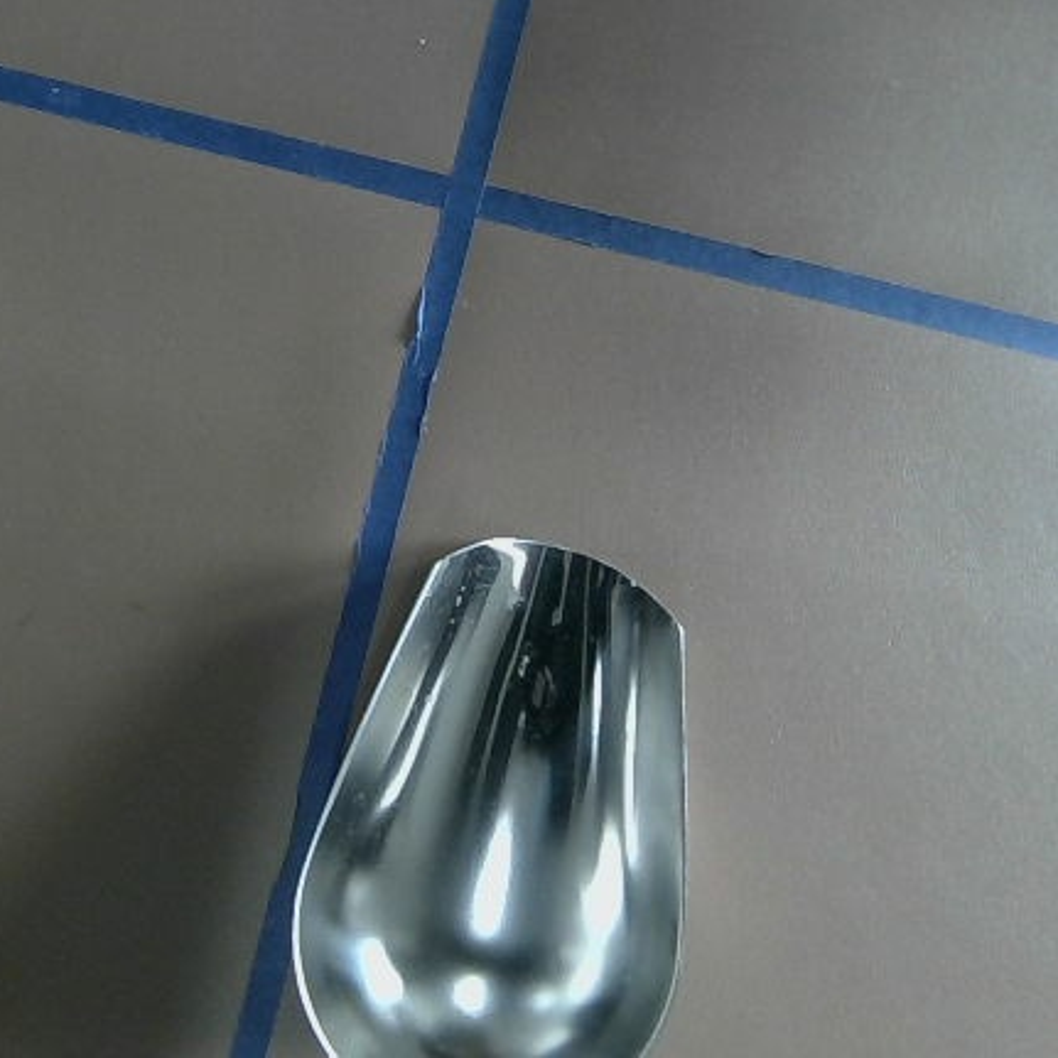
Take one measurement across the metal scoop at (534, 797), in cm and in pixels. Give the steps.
Actual size: about 9.2 cm
Endpoints: (330, 797), (683, 797)
Size in pixels = 683 - 330 = 353 px
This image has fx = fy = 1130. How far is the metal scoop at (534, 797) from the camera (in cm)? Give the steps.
Distance = focal length * actual size / size in pixels = 1130 * 9.2 / 353 = 29.5 cm
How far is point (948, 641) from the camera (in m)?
0.33
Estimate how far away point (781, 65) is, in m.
0.33
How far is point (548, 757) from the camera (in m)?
0.30
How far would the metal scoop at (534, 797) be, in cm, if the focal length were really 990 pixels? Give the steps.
Distance = focal length * actual size / size in pixels = 990 * 9.2 / 353 = 25.8 cm
